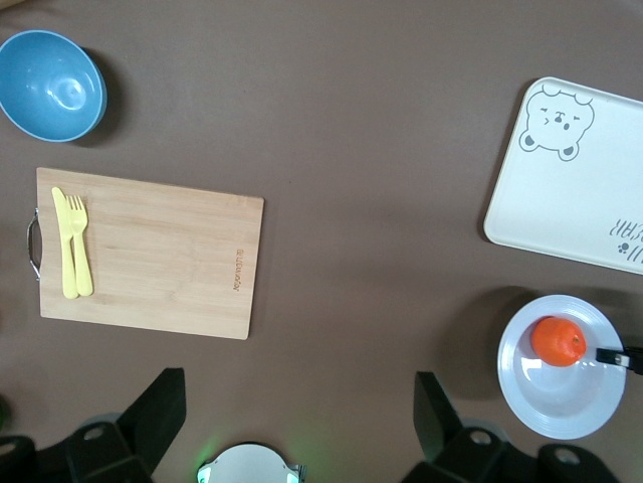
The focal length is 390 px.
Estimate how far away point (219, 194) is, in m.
0.588
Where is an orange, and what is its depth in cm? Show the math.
Position in the image: (559, 344)
Edges: (548, 363), (569, 321)
Size in pixels = √((569 − 548)² + (363 − 321)²) = 47 px
Real size ≈ 8.0 cm
Depth = focal length × real size / size in pixels = 390 × 8.0 / 47 = 66.4 cm
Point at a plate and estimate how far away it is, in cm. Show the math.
Position in the image: (564, 403)
Edges: (551, 295), (570, 438)
Size in pixels = √((570 − 551)² + (438 − 295)²) = 144 px
Real size ≈ 25.6 cm
Depth = focal length × real size / size in pixels = 390 × 25.6 / 144 = 69.3 cm
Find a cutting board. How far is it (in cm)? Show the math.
Position in the image: (173, 251)
Edges: (42, 242), (255, 266)
Size in pixels = √((255 − 42)² + (266 − 242)²) = 214 px
Real size ≈ 32.4 cm
Depth = focal length × real size / size in pixels = 390 × 32.4 / 214 = 59.0 cm
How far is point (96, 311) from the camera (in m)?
0.623
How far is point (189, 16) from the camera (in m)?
0.537
